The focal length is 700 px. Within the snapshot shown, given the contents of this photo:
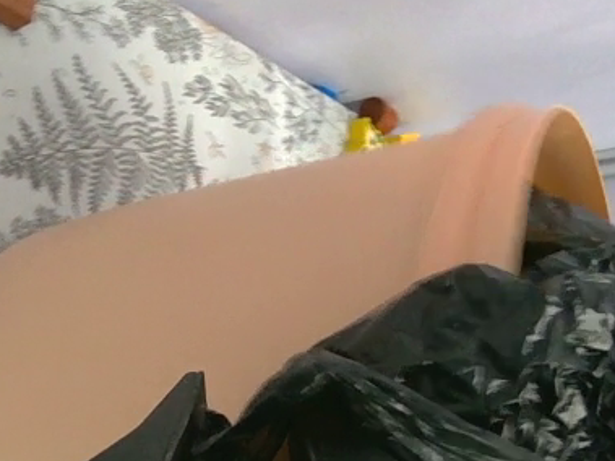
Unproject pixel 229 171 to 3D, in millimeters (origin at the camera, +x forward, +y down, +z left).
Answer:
(495, -41, 56)

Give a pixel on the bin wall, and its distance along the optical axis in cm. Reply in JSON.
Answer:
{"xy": [216, 284], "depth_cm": 18.5}

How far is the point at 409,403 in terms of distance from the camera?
0.114 m

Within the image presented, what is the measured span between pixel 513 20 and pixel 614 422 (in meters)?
0.446

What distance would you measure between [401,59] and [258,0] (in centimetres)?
15.2

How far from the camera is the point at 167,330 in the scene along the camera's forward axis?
0.186 m

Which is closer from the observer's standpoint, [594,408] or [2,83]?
[594,408]

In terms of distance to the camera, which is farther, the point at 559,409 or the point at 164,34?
the point at 164,34

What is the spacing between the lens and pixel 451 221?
152 mm

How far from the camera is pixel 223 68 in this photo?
0.502m

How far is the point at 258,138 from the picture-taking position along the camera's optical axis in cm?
53.1

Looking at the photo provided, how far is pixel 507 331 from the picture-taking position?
5.08 inches

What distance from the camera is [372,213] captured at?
0.171 m

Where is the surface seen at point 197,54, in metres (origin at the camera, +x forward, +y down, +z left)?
(0.479, -0.118, 0.075)

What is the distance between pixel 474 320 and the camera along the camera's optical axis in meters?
0.127

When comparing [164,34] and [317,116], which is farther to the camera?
[317,116]

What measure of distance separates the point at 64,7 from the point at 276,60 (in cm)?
22.0
